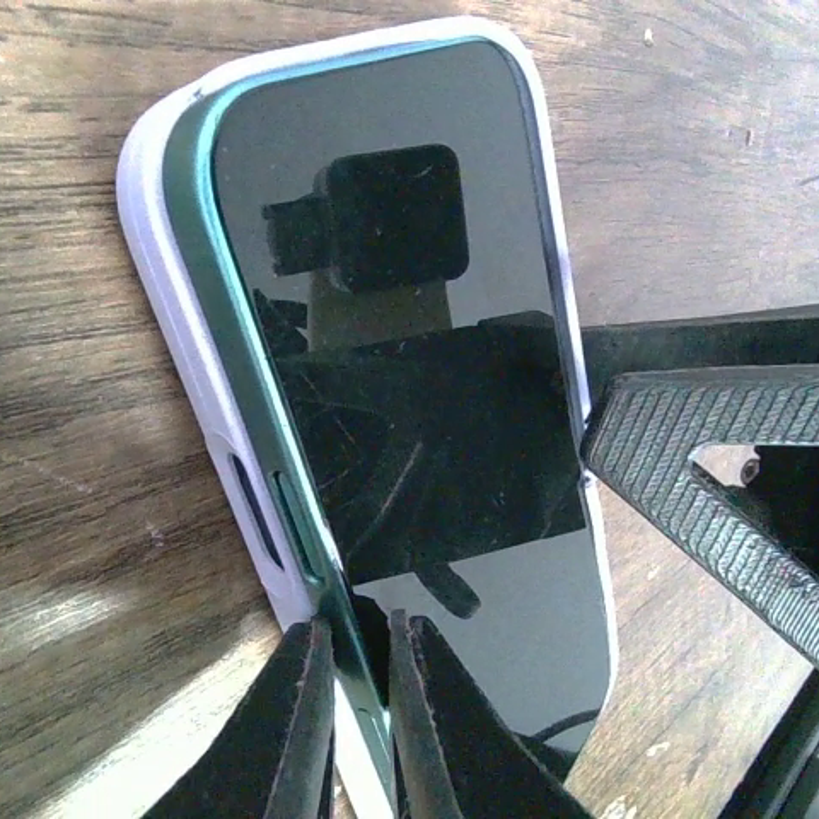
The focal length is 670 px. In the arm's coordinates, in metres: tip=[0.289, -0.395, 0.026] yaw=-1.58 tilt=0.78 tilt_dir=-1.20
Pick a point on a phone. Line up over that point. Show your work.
Phone: at (340, 209)
Where the gripper would land: (361, 658)
Offset right in the image ≈ -0.004 m
Offset up in the image ≈ 0.061 m
Image right, in the arm's axes = (cos(yaw), sin(yaw)) = (cos(-1.58), sin(-1.58)) = (-0.009, -1.000)
Image up, in the arm's axes = (-sin(yaw), cos(yaw)) = (1.000, -0.009)
Move = offset right * image right + offset up * image up = -0.004 * (-0.009, -1.000) + 0.061 * (1.000, -0.009) = (0.061, 0.003) m
New position = tip + move = (0.289, -0.395) + (0.061, 0.003) = (0.350, -0.392) m
Distance to move = sqrt(0.061^2 + 0.003^2) = 0.061 m
Already lined up (within 0.02 m)? 0.061 >= 0.02, so no
